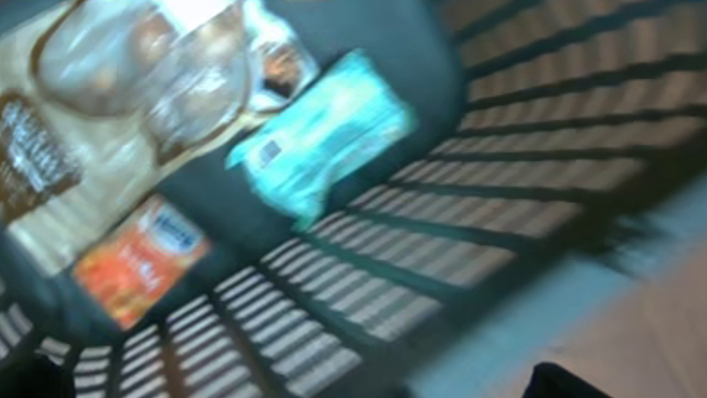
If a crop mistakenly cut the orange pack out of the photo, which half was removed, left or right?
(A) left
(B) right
(A)
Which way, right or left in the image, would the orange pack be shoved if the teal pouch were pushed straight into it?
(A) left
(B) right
(A)
